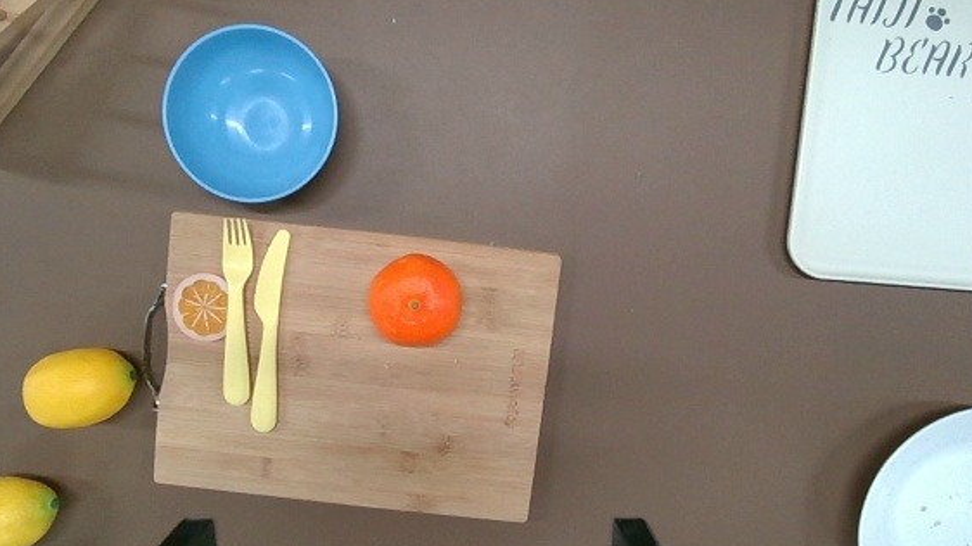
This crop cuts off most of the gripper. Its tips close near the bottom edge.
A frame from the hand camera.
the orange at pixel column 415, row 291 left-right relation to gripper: left
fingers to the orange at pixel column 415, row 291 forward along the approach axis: 0.351 meters
